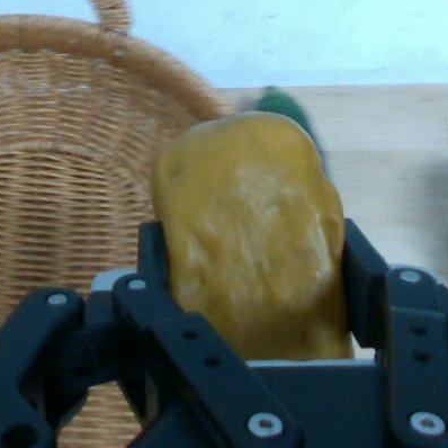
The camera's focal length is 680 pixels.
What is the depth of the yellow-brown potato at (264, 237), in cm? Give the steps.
Actual size: about 4.5 cm
Endpoints: (166, 244), (344, 232)
Size in the image = sqrt((344 - 166)^2 + (244 - 232)^2) = 178 px
Depth = focal length * actual size / size in the image = 680 * 4.5 / 178 = 17.2 cm
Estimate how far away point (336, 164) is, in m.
0.41
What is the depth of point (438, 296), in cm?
13.9
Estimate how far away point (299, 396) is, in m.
0.11
